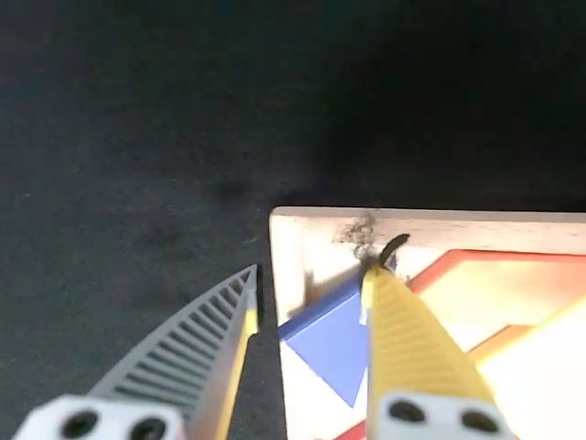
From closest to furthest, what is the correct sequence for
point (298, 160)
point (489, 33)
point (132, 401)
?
point (132, 401), point (489, 33), point (298, 160)

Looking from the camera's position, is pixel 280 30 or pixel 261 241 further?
pixel 261 241

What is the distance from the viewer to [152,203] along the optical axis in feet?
0.467

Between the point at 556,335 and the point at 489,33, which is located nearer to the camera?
the point at 489,33

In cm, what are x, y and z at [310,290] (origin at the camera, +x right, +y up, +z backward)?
(1.0, -2.6, -14.4)

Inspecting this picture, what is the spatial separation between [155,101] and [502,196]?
0.354 ft

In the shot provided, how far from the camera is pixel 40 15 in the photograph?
4.86 inches

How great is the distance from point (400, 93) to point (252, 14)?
46mm

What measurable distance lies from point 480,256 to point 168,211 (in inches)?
4.00

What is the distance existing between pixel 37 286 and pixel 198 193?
85 millimetres

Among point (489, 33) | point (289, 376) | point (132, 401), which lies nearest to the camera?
point (132, 401)

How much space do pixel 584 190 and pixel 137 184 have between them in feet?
0.448

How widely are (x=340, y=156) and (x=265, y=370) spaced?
0.094m

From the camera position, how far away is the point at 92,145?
137 mm

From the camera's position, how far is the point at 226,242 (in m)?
0.144

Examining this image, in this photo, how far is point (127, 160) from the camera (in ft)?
0.450

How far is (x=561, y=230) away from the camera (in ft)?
0.395

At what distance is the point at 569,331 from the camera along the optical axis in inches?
5.25

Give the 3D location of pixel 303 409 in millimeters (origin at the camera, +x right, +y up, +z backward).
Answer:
(8, -78, -168)

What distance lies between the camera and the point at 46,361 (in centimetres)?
18.4

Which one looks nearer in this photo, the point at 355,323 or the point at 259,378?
the point at 355,323

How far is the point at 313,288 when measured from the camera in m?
0.144

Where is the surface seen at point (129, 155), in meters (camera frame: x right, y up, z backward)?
(-0.050, 0.019, -0.136)
